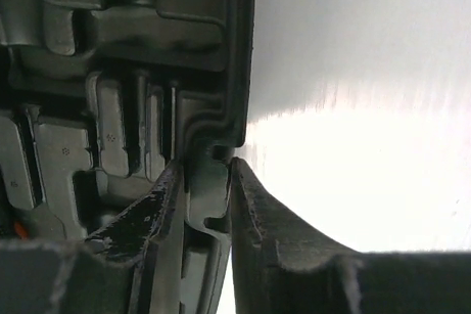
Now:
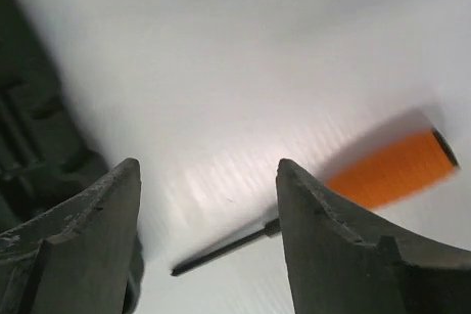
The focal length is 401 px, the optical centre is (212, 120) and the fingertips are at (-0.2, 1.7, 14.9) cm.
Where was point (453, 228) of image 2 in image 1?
out of view
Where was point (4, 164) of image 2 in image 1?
[102, 161]
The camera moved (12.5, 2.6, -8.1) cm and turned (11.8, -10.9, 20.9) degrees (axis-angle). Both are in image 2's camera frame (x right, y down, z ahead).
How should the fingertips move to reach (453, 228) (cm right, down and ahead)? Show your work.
Match in image 1: out of view, so can't triangulate
Estimated depth ~ 21.8 cm
Right of the camera ~ 13.3 cm
Down from the camera ~ 5.9 cm
Offset = (right, down, depth) - fingertips = (13.3, 5.9, 21.8) - (-0.2, 1.7, 14.9) = (13.5, 4.2, 6.9) cm
If I closed now, would that point be between the fingertips? no
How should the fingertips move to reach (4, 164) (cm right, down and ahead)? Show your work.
Match in image 1: (102, 161)
Lens distortion: small
Corrected for the turn = (102, 161) rotated by (-11.8, 10.9, -20.9) degrees = (213, 268)
Disparity in x = 213 - 4 = 209 px
Pixels from centre = 213 - 212 = 1 px
Depth = (focal length * move right - pixels from centre * move ahead) / disparity = (401 * 12.5 - 1 * (-8.1)) / 209 = (5012.5 - (-8.1)) / 209 = 5020.6 / 209 = 24.0 cm
Right of the camera ~ -12.6 cm
Down from the camera ~ 2.6 cm
Offset = (right, down, depth) - fingertips = (-12.6, 2.6, 24.0) - (-0.2, 1.7, 14.9) = (-12.4, 0.9, 9.1) cm
If I closed now, would that point be between the fingertips? no
